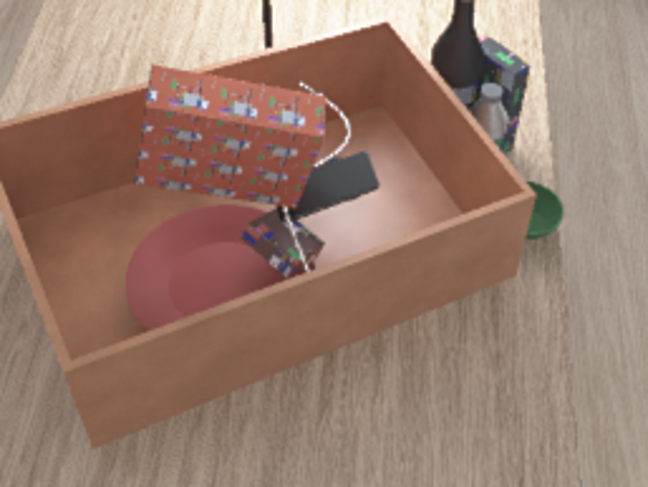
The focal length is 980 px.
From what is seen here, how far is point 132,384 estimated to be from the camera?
1137mm

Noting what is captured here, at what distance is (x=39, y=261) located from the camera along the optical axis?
1374 mm

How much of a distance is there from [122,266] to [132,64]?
1.384 feet

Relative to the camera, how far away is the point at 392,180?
1.47 meters

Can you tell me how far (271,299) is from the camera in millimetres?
1135

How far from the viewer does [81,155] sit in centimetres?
138.8

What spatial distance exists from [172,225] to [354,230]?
0.828 feet

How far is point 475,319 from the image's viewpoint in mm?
1313

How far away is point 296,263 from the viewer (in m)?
1.28

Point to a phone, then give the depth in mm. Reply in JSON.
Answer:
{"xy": [334, 185], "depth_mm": 1329}

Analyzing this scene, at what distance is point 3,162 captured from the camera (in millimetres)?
1341

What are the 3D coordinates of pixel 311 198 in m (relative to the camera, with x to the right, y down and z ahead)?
(-0.016, -0.061, 1.328)

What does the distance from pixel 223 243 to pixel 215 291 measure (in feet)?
0.27

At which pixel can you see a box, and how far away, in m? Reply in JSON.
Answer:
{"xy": [228, 137], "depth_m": 1.187}

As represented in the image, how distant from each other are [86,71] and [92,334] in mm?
517

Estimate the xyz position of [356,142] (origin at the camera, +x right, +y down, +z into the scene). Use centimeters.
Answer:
(5.2, -15.7, 152.3)
